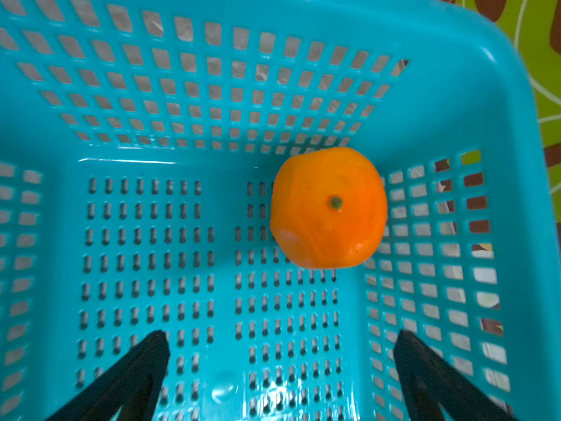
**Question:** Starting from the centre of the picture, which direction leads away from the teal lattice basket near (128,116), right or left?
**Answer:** right

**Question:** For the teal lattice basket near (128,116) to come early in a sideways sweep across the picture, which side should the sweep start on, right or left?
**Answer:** left

